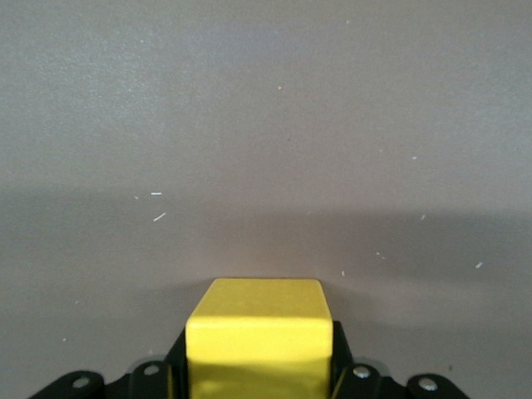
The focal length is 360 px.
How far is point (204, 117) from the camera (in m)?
0.156
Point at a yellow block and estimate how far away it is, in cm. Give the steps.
Pixel: (258, 334)
Edges: (187, 355), (331, 355)
Span in the image = 331 - 187 = 144 px
Real span ≈ 4.9 cm
Distance from the camera = focal length * real span / span in the image = 360 * 4.9 / 144 = 12.3 cm
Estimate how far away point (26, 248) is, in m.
0.165
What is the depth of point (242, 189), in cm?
16.0
